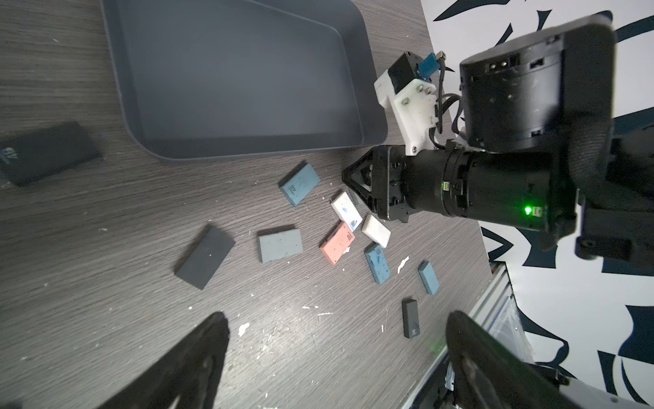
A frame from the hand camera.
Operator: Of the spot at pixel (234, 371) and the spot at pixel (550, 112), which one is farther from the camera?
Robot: Looks like the spot at pixel (234, 371).
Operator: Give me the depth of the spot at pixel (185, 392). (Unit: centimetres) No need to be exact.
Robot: 8 centimeters.
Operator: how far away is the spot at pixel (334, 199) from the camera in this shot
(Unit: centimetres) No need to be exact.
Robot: Somewhere near 29 centimeters.
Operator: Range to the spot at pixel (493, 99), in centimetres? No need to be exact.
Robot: Roughly 12 centimeters.
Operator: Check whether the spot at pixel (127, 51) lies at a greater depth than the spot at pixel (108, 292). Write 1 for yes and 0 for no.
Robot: 1
